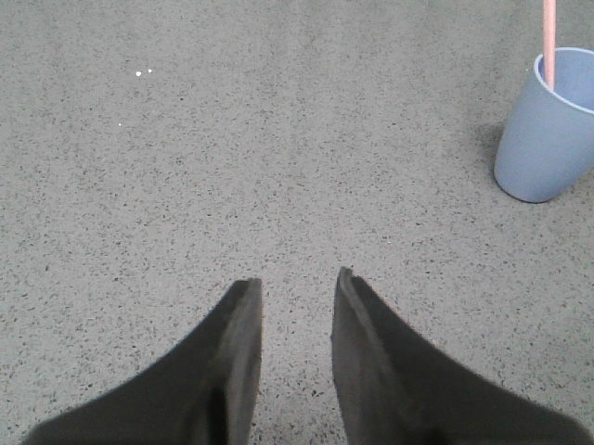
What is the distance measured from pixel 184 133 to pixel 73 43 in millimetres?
186

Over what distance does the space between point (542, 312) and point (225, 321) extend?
0.299 meters

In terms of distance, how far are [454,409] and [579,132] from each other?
303 millimetres

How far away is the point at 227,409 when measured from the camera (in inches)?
3.08

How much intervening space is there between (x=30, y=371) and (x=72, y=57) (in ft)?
1.061

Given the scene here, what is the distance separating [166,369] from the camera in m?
0.073

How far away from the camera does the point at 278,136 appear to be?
415mm

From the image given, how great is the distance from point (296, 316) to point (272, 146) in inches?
6.44

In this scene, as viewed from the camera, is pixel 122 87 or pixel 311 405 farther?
pixel 122 87

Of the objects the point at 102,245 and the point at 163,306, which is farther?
the point at 102,245

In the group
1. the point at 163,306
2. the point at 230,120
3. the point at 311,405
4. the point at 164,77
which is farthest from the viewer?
the point at 164,77

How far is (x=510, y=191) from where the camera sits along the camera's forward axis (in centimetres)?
38.0

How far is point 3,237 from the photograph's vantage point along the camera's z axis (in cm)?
33.0

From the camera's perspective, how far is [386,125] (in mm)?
433

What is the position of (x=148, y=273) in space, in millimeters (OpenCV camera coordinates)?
(-104, 50, 319)

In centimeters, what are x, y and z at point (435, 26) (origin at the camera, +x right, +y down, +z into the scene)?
(16.6, -21.1, 55.1)

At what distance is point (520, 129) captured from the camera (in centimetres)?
34.1

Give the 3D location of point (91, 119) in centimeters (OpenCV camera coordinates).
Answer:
(-18.6, -7.5, 41.3)

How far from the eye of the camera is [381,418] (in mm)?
75

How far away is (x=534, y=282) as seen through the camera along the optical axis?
1.097 ft

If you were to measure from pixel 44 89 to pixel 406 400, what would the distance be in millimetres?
468

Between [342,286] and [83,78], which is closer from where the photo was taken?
[342,286]

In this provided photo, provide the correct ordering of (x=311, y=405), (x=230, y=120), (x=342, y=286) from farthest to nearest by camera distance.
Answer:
(x=230, y=120) → (x=311, y=405) → (x=342, y=286)
